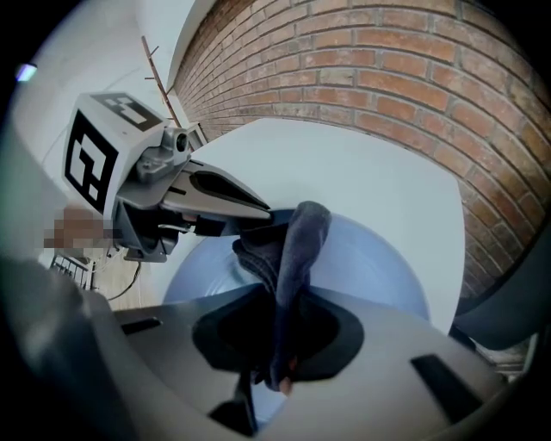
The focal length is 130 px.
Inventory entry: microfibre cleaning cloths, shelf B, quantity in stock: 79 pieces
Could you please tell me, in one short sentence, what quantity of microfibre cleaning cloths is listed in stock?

The listed quantity in stock is 79 pieces.

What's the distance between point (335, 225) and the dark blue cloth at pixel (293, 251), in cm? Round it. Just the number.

7

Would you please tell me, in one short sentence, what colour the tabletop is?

The tabletop is white.

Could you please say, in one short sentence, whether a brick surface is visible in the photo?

Yes, a brick surface is visible.

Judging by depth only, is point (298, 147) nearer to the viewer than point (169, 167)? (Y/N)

N.

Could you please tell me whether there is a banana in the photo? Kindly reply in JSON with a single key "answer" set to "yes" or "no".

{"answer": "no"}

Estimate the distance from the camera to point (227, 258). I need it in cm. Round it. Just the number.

15

